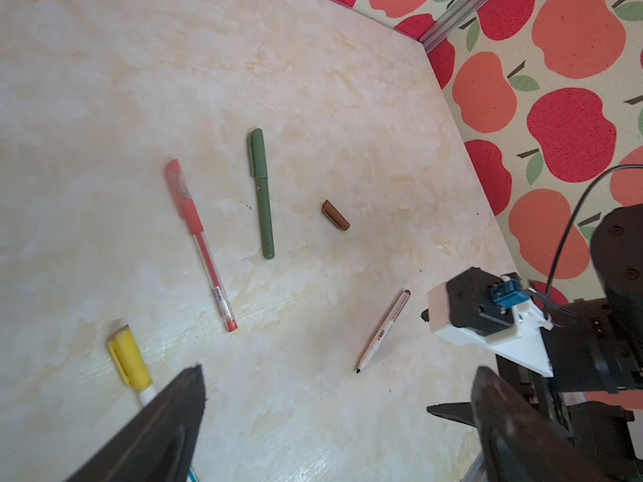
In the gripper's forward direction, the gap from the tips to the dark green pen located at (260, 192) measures 9.6 in.
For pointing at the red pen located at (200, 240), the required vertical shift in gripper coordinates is down.
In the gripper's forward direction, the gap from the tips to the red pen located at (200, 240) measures 6.9 in.
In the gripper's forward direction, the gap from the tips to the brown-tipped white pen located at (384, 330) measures 8.2 in.
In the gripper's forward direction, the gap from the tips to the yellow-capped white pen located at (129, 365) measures 3.4 in.
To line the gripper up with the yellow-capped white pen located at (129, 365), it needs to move 5.6 in to the left.
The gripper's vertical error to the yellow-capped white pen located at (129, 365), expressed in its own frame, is 4.2 in down.
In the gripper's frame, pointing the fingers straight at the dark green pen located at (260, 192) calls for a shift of 3.2 in to the left and 2.4 in down.
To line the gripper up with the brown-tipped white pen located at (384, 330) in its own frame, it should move 2.1 in to the right and 8.3 in down.
